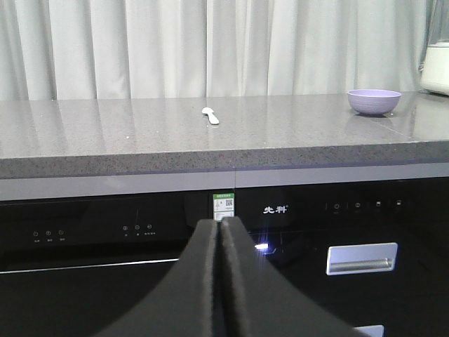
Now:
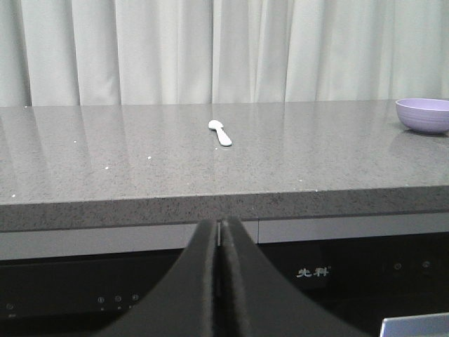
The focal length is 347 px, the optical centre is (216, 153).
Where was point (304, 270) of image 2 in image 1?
[269, 208]
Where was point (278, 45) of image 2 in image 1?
[260, 48]
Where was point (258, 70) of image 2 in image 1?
[244, 69]
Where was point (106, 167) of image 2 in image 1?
[127, 137]
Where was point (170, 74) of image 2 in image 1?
[171, 73]
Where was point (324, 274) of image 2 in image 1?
[283, 211]
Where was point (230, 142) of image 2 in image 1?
[218, 122]
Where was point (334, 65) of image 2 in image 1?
[307, 65]
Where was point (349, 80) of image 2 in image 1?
[320, 77]
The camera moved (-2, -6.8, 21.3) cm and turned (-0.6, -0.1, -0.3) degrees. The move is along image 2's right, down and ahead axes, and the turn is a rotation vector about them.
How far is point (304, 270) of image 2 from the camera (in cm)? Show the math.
Same point in image 1: (269, 208)
Lens distortion: small
Corrected for the turn = (269, 208) rotated by (0.6, 0.1, 0.3) degrees = (269, 205)
Disparity in y = 205 - 270 = -65 px
Pixels from centre = 205 - 153 = 52 px
Depth = (focal length * move down - pixels from centre * move ahead) / disparity = (347 * (-6.8) - 52 * 21.3) / (-65) = (-2359.6 - 1107.6) / (-65) = -3467.2 / (-65) = 53.3 cm
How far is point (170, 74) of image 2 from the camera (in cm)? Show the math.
Same point in image 1: (171, 73)
Lens distortion: small
Corrected for the turn = (171, 73) rotated by (0.6, 0.1, 0.3) degrees = (172, 69)
Disparity in y = 69 - 74 = -5 px, too small to triangulate
Depth by eye: about 104.3 cm
